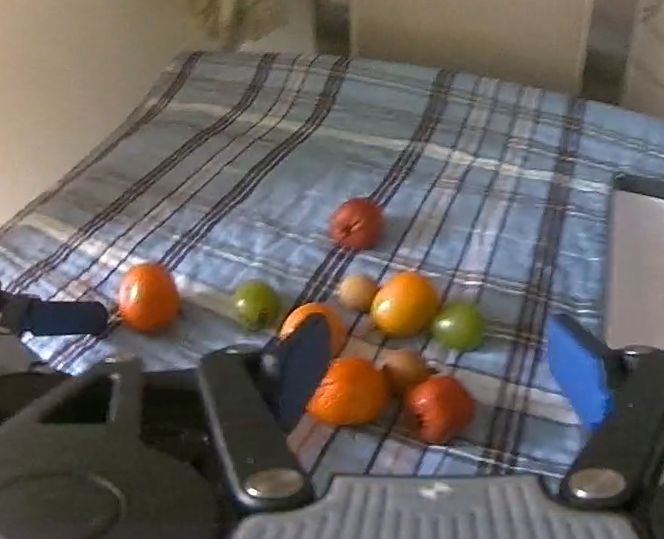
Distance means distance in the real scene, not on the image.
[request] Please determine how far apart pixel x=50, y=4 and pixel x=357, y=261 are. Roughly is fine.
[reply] approximately 45 centimetres
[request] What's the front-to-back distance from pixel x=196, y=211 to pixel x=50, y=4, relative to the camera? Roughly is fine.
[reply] approximately 9 centimetres
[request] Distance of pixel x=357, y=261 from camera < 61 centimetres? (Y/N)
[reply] Y
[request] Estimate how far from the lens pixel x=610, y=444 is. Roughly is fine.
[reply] approximately 6 centimetres
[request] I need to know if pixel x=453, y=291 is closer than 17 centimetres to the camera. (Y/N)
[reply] N
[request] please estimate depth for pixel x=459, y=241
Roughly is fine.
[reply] approximately 36 centimetres
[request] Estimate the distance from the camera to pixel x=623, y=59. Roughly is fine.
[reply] approximately 49 centimetres
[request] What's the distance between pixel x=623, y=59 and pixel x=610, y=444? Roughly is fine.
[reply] approximately 56 centimetres
